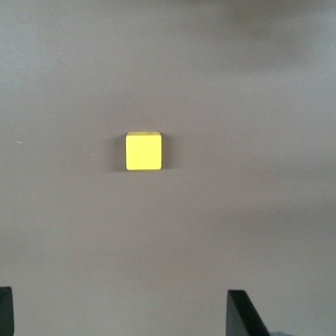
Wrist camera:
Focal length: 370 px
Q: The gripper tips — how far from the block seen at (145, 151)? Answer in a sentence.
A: From the end effector fingertips to the block seen at (145, 151) it is 14.2 inches.
